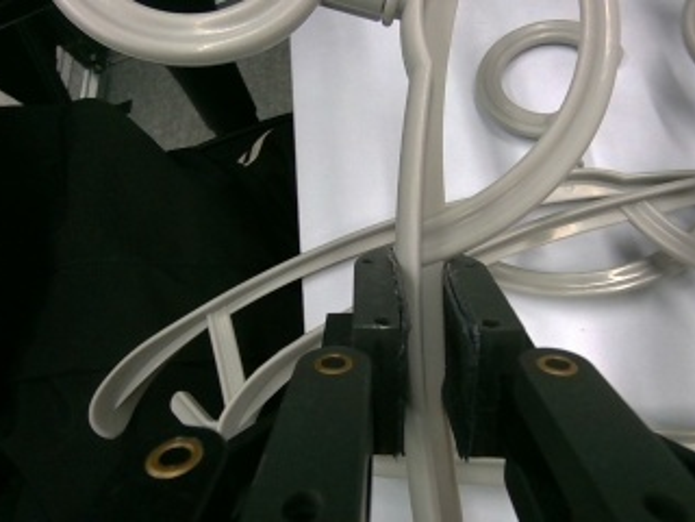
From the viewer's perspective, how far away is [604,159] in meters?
0.186

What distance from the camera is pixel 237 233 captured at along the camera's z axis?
0.995 feet

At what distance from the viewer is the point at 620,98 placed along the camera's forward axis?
0.193 metres

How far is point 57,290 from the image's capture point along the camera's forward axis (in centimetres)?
26.4

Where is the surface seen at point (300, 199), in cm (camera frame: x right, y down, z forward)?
(-2.2, -2.9, 22.6)

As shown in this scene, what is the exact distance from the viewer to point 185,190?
30.9 centimetres

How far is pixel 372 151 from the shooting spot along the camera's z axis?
0.223 m

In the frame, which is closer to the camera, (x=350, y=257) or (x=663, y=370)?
(x=663, y=370)

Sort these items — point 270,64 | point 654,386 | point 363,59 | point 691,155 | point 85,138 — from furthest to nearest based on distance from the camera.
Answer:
point 270,64 → point 85,138 → point 363,59 → point 691,155 → point 654,386

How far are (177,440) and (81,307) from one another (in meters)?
0.232

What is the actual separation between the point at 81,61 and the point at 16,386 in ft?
4.919

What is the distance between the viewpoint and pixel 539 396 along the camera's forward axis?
64 mm

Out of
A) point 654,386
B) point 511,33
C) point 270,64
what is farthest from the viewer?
point 270,64

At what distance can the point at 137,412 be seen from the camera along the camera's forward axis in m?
0.221

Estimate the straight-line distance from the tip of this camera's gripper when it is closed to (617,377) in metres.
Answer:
0.097

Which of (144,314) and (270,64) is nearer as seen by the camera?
(144,314)

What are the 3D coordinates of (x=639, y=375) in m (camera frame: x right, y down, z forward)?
(0.101, 0.039, 0.156)

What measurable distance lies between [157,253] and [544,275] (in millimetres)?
212

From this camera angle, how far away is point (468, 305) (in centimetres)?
8.4

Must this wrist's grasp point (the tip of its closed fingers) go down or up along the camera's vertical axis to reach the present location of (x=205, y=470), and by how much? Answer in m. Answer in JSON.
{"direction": "down", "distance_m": 0.016}

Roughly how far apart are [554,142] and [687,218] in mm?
113

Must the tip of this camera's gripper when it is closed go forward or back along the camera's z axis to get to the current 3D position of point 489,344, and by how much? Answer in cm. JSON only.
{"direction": "back", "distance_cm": 3.6}

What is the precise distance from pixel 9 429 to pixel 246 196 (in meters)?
0.185

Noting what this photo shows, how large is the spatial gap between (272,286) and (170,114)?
1298mm

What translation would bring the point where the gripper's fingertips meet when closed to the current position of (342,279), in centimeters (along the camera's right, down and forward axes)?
(-1.7, -0.1, 9.2)

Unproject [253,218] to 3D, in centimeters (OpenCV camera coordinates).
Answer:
(-6.3, -2.8, 32.0)
